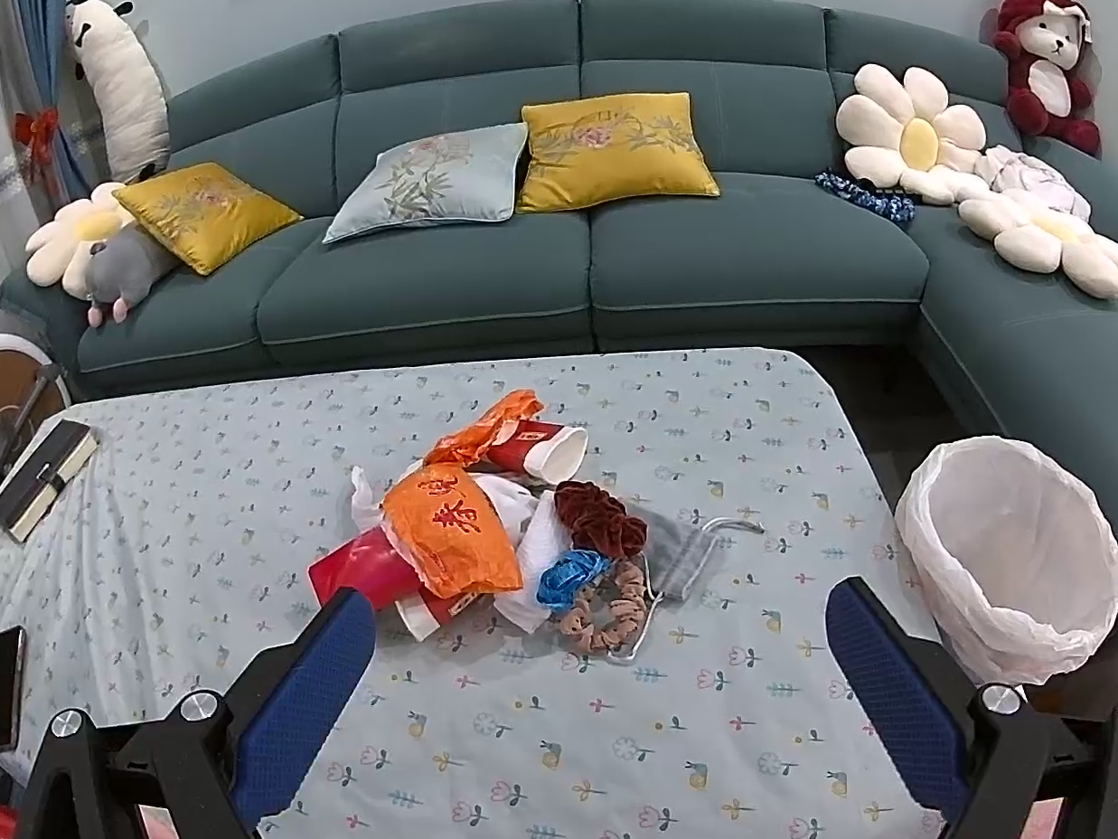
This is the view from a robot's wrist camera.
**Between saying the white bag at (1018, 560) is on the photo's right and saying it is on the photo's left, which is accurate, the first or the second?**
the first

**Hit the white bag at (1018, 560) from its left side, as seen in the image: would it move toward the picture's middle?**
no

